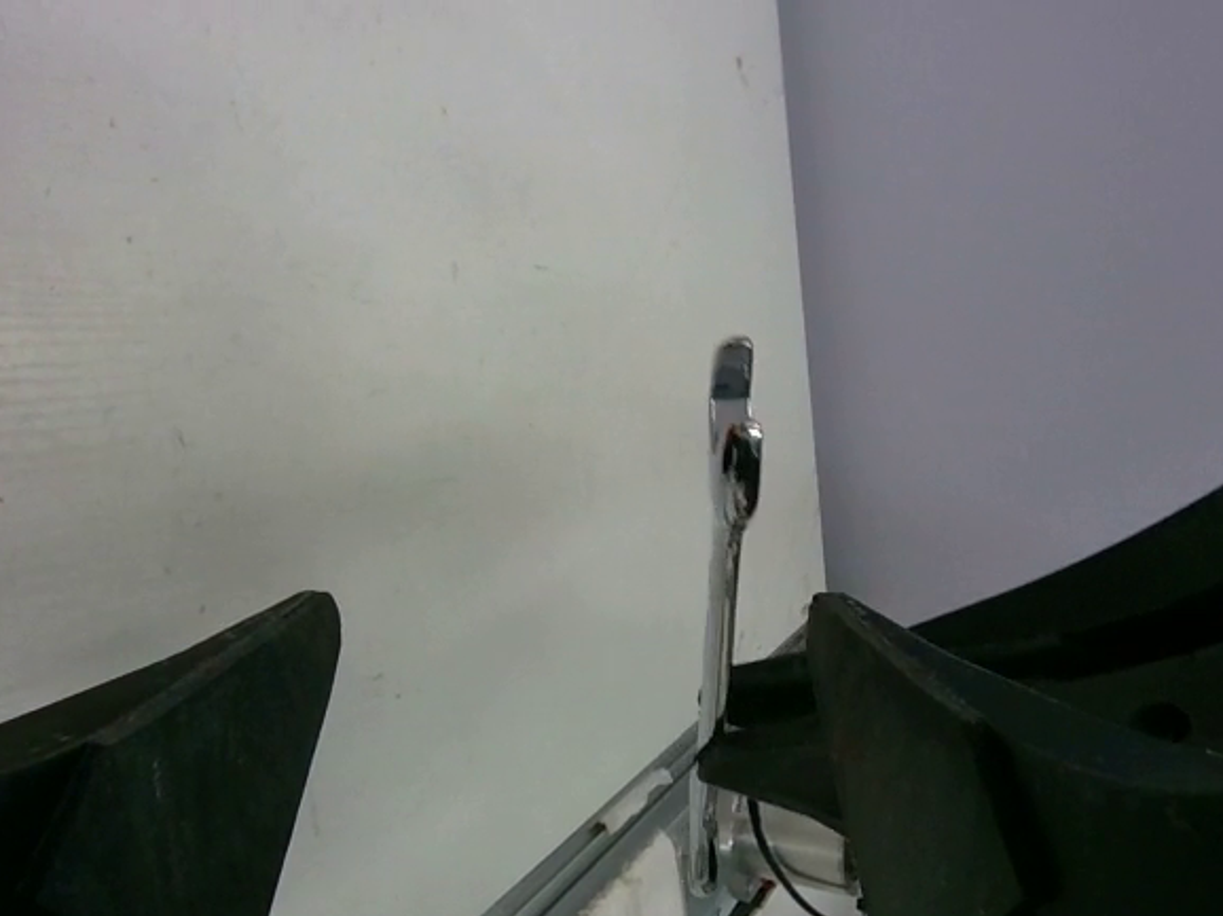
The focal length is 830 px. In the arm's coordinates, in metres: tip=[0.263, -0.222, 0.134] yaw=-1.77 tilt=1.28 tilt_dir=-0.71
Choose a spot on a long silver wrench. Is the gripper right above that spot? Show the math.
Long silver wrench: at (735, 434)
Where the gripper would land: (138, 608)
Gap right in the image ≈ -0.016 m (as if seen from straight overhead; perspective puts the point's pixel right of the landing spot)
Gap up in the image ≈ 0.025 m
Image right, in the arm's axes = (cos(yaw), sin(yaw)) = (cos(-1.77), sin(-1.77)) = (-0.198, -0.980)
Image up, in the arm's axes = (-sin(yaw), cos(yaw)) = (0.980, -0.198)
Move = gap right * image right + gap up * image up = -0.016 * (-0.198, -0.980) + 0.025 * (0.980, -0.198) = (0.028, 0.011) m
Target = tip + move = (0.263, -0.222) + (0.028, 0.011) = (0.291, -0.211) m
Distance to move = sqrt(0.028^2 + 0.011^2) = 0.030 m
Lined up (within 0.02 m)? 0.030 >= 0.02, so no
